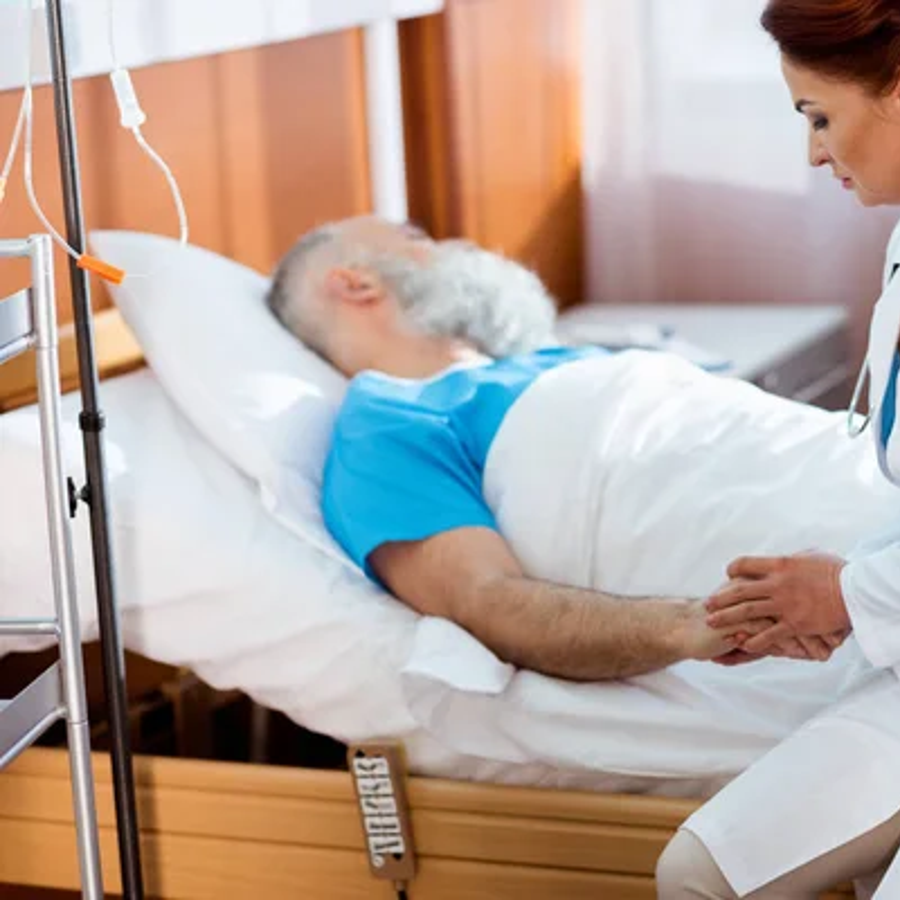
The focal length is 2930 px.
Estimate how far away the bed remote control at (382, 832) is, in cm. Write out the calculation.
Opposite edges: (377, 744), (397, 899)
True span parallel to the image plane ≈ 19.6 cm
Span in pixels = √((397 - 377)² + (899 - 744)²) = 156 px
Distance from the camera = focal length · true span / span in pixels = 2930 · 19.6 / 156 = 368.1 cm
